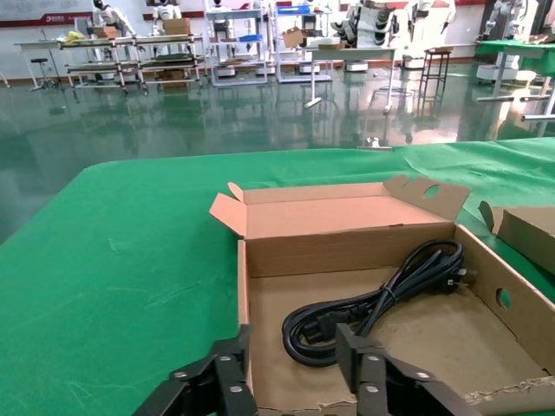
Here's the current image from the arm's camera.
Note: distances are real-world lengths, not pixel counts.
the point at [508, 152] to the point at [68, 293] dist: 31 inches
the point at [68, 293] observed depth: 15 inches
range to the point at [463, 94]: 156 inches
